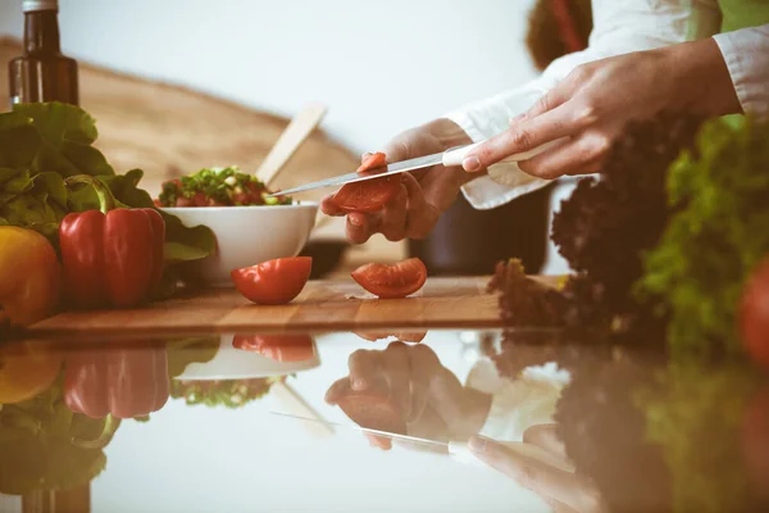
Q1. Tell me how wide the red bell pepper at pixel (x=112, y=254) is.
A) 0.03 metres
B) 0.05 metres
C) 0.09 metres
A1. C

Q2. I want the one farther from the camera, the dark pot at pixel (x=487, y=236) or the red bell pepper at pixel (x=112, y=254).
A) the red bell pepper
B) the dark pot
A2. B

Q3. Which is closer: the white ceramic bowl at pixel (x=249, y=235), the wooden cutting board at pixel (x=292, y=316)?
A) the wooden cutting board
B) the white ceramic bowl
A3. A

